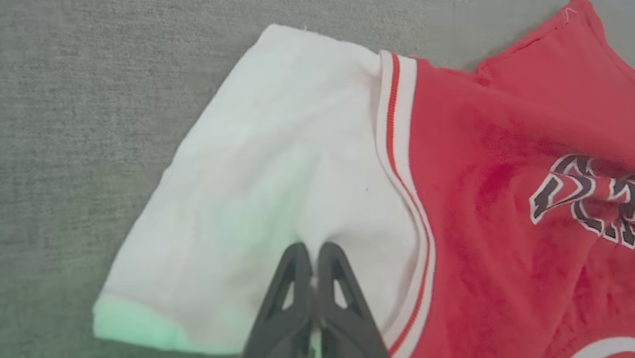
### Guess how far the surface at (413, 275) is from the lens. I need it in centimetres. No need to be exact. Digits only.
14

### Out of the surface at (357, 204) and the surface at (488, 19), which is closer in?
surface at (357, 204)

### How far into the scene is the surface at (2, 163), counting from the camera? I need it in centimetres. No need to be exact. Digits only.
11

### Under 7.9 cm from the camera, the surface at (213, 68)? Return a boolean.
False

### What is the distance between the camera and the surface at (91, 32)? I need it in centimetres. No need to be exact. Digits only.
14

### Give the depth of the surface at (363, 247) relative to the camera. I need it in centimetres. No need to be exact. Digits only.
13

